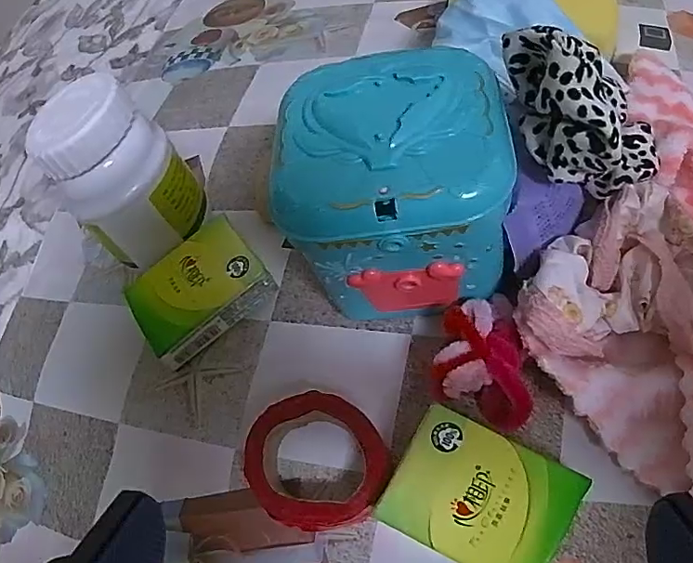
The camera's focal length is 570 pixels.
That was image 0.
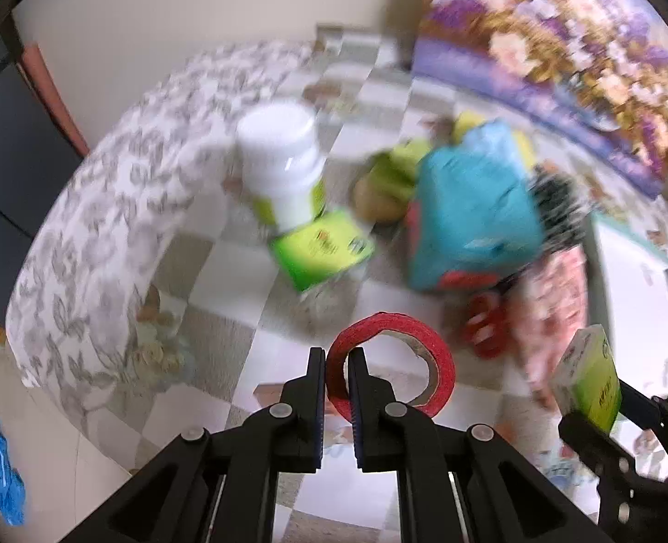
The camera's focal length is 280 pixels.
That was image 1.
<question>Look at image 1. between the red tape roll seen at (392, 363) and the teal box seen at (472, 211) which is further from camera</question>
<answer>red tape roll</answer>
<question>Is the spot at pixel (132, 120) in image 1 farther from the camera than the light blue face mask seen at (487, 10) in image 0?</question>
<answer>yes</answer>
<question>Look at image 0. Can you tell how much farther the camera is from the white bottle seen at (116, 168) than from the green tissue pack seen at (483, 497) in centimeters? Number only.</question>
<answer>5.3</answer>
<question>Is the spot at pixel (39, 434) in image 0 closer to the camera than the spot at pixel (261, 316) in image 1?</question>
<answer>no</answer>
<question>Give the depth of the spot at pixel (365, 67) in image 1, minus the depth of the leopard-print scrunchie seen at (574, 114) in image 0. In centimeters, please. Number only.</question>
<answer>20.9</answer>
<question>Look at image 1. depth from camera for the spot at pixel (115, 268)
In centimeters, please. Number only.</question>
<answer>22.6</answer>
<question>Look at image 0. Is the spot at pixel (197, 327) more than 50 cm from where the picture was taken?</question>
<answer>no</answer>
